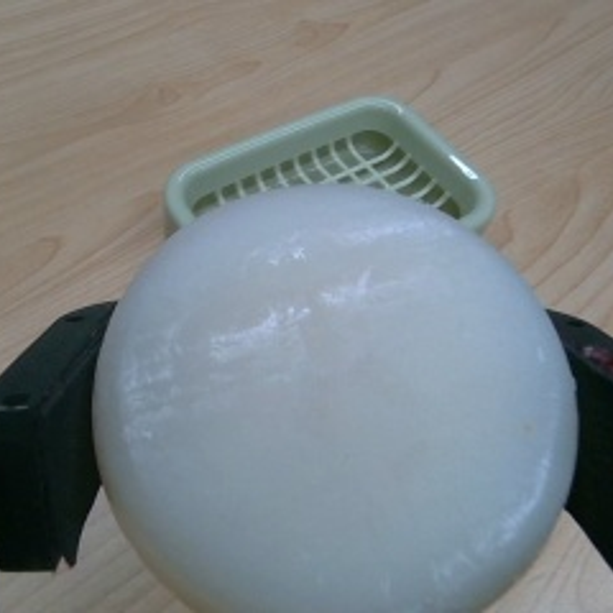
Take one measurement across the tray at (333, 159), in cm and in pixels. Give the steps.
Real span ≈ 11.8 cm
Edge pixels: (182, 166), (468, 164)
Span in the image = sqrt((468 - 182)^2 + (166 - 164)^2) = 286 px
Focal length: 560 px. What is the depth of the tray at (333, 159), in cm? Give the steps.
Distance from the camera = focal length * real span / span in the image = 560 * 11.8 / 286 = 23.1 cm
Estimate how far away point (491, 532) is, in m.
0.065
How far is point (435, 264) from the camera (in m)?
0.076
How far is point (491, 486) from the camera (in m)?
0.066
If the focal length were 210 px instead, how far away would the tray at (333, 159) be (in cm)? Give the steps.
Distance from the camera = focal length * real span / span in the image = 210 * 11.8 / 286 = 8.7 cm
